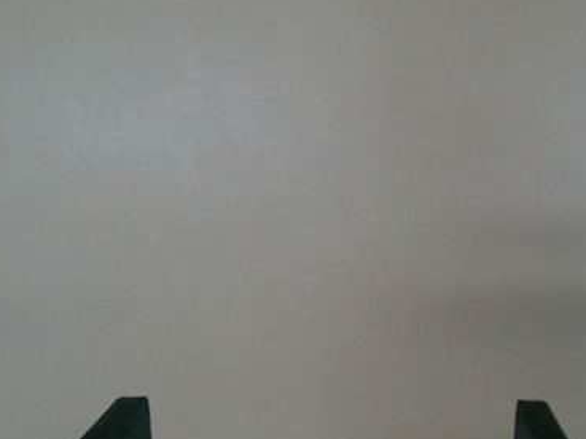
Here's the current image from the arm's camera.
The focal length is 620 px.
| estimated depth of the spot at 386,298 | 24.6 in. |
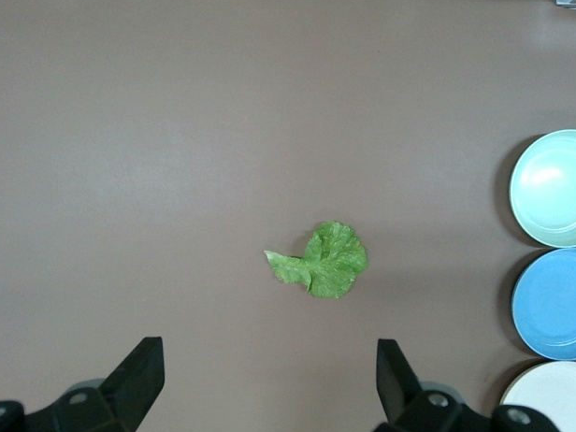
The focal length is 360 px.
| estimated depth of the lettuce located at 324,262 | 24.1 in. |
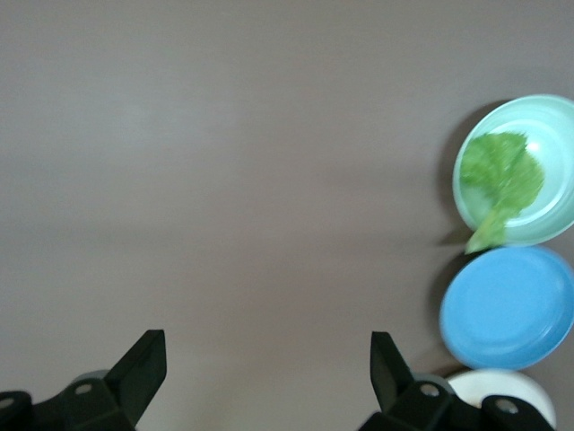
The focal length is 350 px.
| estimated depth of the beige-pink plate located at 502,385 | 21.4 in. |
